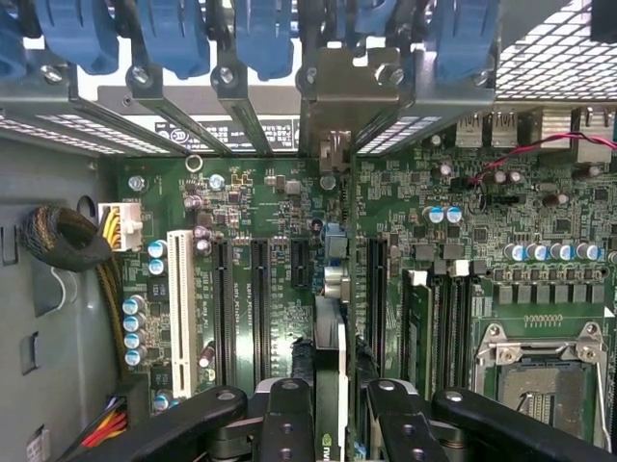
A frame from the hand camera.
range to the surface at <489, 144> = 18.7 centimeters
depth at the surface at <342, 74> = 9.1 centimeters
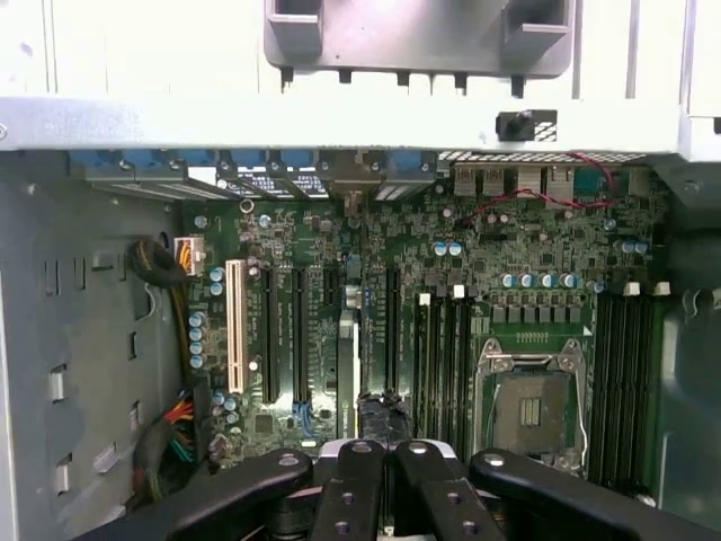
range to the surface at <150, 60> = 29.8 centimeters
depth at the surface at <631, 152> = 14.2 centimeters
